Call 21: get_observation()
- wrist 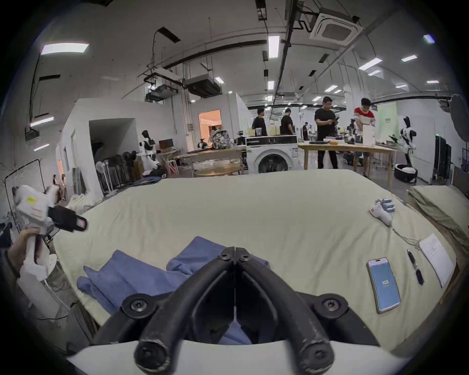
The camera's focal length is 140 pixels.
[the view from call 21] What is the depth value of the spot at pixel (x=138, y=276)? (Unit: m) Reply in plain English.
I'd say 0.27 metres.
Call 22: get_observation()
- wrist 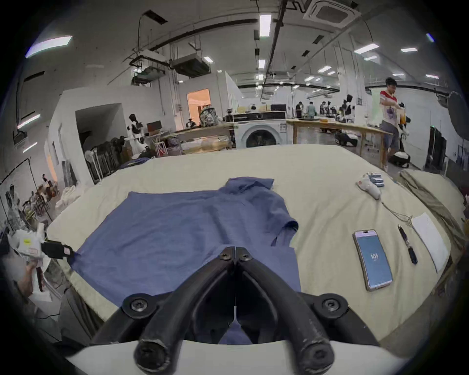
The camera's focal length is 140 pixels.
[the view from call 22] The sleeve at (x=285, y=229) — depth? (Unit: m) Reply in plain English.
Maybe 0.30 metres.
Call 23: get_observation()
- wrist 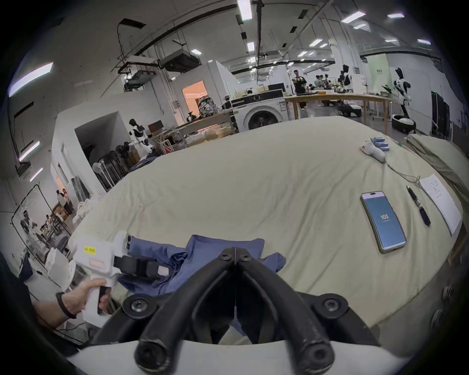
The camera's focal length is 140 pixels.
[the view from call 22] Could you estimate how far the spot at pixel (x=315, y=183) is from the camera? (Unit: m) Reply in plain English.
0.47 metres, roughly.
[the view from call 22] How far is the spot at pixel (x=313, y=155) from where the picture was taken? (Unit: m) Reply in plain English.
Maybe 0.74 metres.
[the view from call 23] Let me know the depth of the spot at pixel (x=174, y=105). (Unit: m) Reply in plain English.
5.24 metres or so.
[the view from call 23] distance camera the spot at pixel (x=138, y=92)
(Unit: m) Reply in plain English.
The camera is 4.05 metres from the spot at pixel (x=138, y=92).
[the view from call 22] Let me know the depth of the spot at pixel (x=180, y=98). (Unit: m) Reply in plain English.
5.49 metres.
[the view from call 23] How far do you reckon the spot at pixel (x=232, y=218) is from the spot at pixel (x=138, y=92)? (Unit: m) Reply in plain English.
About 6.91 metres apart.
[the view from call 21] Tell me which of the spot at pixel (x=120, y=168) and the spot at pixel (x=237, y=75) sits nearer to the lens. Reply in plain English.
The spot at pixel (x=120, y=168) is closer.
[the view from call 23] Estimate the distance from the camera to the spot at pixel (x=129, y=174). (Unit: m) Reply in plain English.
Approximately 1.05 metres.
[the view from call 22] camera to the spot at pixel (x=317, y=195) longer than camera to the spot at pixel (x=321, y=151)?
no
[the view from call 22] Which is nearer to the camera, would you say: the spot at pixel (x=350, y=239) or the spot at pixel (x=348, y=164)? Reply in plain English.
The spot at pixel (x=350, y=239) is nearer the lens.
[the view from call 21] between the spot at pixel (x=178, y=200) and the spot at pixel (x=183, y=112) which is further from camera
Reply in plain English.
That would be the spot at pixel (x=183, y=112).
